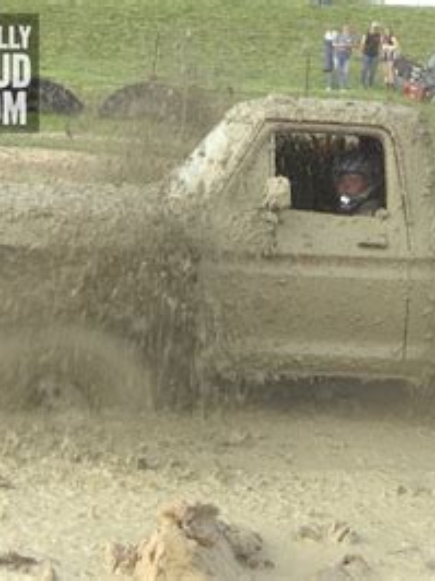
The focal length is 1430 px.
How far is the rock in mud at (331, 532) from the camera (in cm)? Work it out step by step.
Endpoints: (294, 530), (360, 536)
Actual span ≈ 28.8 cm
Apparent span = √((360 - 294)² + (536 - 530)²) = 66 px
Depth = focal length × actual span / apparent span = 1430 × 28.8 / 66 = 624.0 cm
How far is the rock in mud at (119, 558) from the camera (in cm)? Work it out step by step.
Endpoints: (104, 556), (138, 556)
Actual span ≈ 13.7 cm
Apparent span = 138 - 104 = 34 px
Depth = focal length × actual span / apparent span = 1430 × 13.7 / 34 = 576.2 cm
